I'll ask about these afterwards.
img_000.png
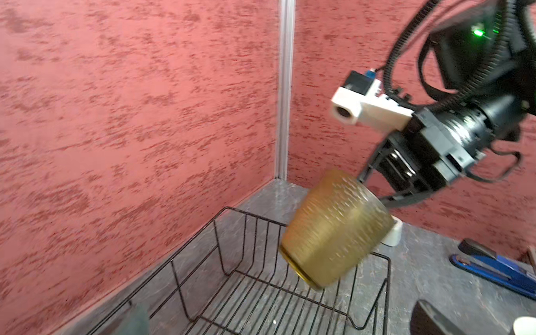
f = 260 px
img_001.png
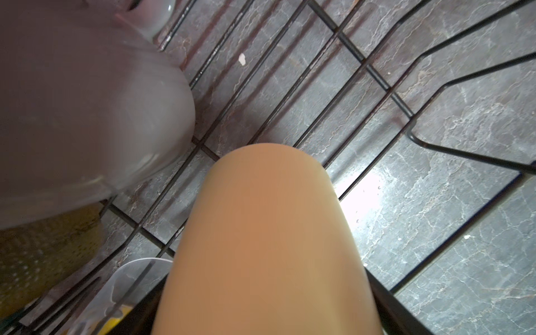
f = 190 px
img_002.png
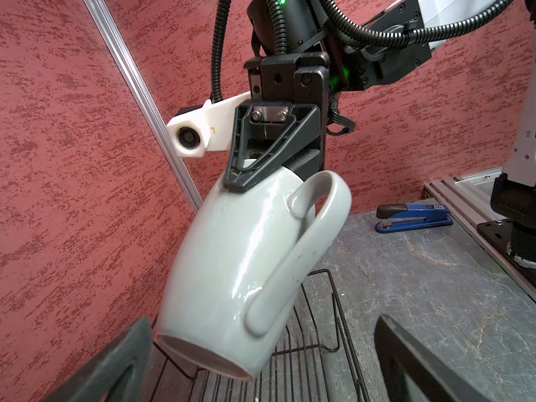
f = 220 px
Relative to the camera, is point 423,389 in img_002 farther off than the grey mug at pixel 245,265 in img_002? Nope.
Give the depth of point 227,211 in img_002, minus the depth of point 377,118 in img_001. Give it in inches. -1.2
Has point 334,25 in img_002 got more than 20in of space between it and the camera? Nope.
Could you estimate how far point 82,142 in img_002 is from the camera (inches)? 19.2
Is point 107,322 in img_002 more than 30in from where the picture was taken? Nope.
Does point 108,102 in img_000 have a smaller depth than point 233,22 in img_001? Nope.
